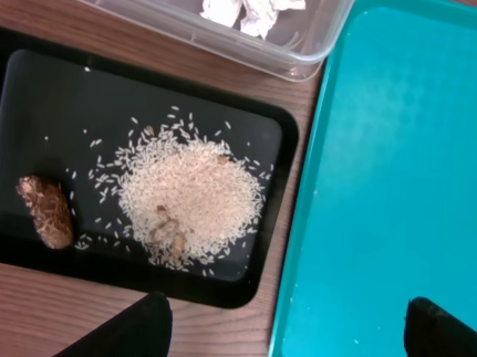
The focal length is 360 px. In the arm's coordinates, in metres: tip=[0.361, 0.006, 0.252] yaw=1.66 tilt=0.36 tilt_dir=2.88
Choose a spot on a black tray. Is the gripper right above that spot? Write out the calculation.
Black tray: pixel (39, 90)
Going straight down, the gripper lands at: (255, 187)
Error right in the picture ≈ -0.189 m
Error up in the picture ≈ 0.087 m
Picture right, in the arm's axes = (cos(yaw), sin(yaw)) = (cos(1.66), sin(1.66)) = (-0.089, 0.996)
Picture up, in the arm's axes = (-sin(yaw), cos(yaw)) = (-0.996, -0.089)
Move = error right × picture right + error up × picture up = -0.189 × (-0.089, 0.996) + 0.087 × (-0.996, -0.089) = (-0.070, -0.196) m
Target = tip + move = (0.361, 0.006) + (-0.070, -0.196) = (0.291, -0.190) m
Distance to move = √((-0.070)² + (-0.196)²) = 0.208 m
Lined up (within 0.02 m)? 0.208 ≥ 0.02, so no
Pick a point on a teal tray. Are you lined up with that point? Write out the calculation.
Teal tray: pixel (472, 94)
Going straight down, the gripper lands at: (255, 187)
Error right in the picture ≈ 0.218 m
Error up in the picture ≈ 0.095 m
Picture right, in the arm's axes = (cos(yaw), sin(yaw)) = (cos(1.66), sin(1.66)) = (-0.089, 0.996)
Picture up, in the arm's axes = (-sin(yaw), cos(yaw)) = (-0.996, -0.089)
Move = error right × picture right + error up × picture up = 0.218 × (-0.089, 0.996) + 0.095 × (-0.996, -0.089) = (-0.114, 0.209) m
Target = tip + move = (0.361, 0.006) + (-0.114, 0.209) = (0.247, 0.215) m
Distance to move = √((-0.114)² + 0.209²) = 0.238 m
Lined up (within 0.02 m)? 0.238 ≥ 0.02, so no
